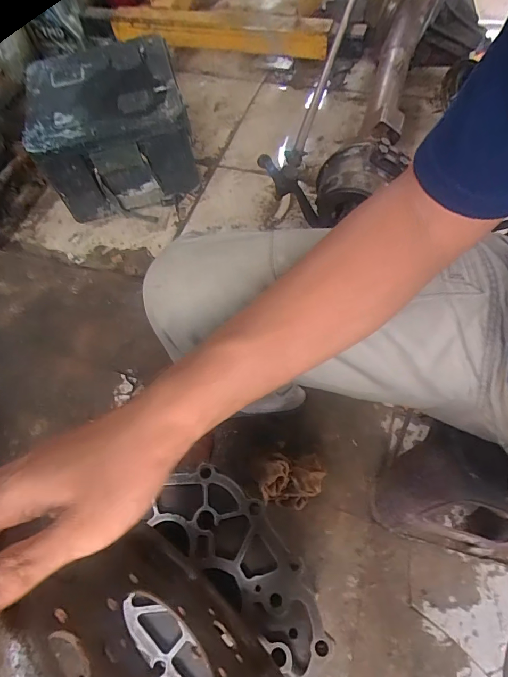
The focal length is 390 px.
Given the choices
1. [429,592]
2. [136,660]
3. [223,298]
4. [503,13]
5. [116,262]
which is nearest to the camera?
[136,660]

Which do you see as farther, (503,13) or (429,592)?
(503,13)

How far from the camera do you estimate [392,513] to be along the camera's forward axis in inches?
23.78

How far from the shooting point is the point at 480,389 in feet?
1.207

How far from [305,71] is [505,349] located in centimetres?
116.7

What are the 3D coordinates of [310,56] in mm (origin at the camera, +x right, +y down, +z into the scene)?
(167, -831, 1144)

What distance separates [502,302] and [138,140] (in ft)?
2.678

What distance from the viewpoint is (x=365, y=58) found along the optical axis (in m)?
1.164

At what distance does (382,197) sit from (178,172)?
83.3 centimetres

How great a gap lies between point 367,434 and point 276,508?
215mm

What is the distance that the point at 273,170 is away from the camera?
864 mm

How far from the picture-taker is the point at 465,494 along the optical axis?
449 millimetres

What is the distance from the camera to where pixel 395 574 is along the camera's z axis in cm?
62.8

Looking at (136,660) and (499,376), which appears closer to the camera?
(136,660)

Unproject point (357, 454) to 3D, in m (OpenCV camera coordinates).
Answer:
(0.190, 0.213, 0.714)

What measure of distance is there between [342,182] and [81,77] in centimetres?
66.9

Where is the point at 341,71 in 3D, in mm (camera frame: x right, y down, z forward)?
(255, -778, 1132)

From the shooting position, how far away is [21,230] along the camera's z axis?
1.011m

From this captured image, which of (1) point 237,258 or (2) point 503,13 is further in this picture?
(2) point 503,13

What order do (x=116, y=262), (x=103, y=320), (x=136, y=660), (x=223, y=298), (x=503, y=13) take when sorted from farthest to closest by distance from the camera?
(x=503, y=13) → (x=116, y=262) → (x=103, y=320) → (x=223, y=298) → (x=136, y=660)

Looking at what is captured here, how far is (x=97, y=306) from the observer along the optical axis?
0.885 m

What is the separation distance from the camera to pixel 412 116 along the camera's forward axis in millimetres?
1127

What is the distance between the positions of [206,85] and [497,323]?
1256mm
